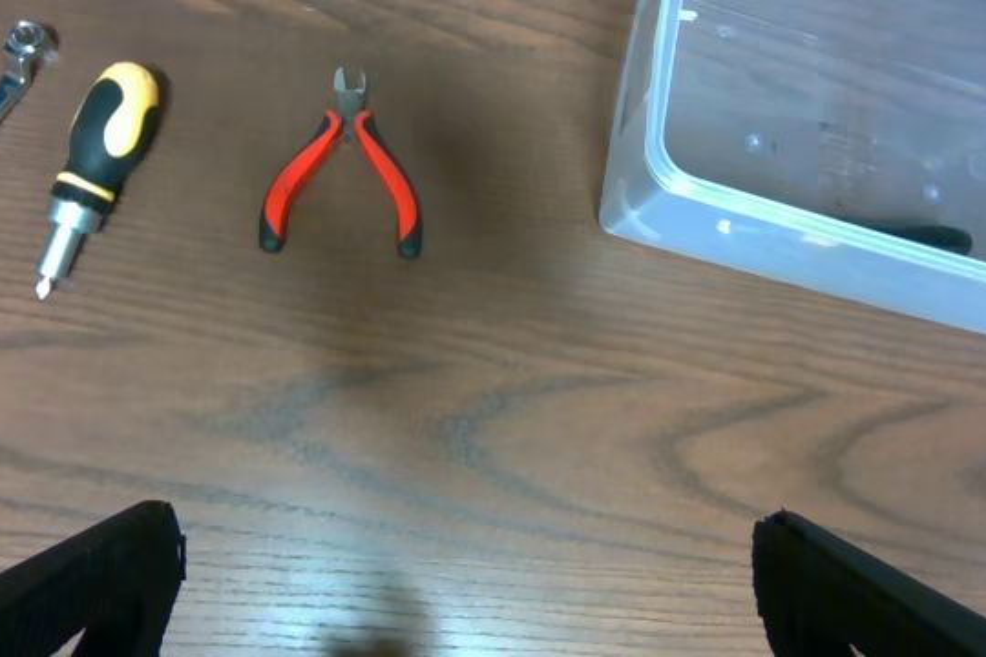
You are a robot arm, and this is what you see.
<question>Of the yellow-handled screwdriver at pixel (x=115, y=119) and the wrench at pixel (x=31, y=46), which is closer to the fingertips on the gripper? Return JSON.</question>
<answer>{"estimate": "yellow-handled screwdriver"}</answer>
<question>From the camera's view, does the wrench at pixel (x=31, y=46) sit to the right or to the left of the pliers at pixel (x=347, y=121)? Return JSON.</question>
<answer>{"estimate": "left"}</answer>
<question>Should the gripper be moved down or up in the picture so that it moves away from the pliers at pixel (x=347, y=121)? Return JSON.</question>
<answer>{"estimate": "down"}</answer>
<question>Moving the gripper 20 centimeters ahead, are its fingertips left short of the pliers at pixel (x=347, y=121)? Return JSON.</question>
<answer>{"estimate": true}</answer>
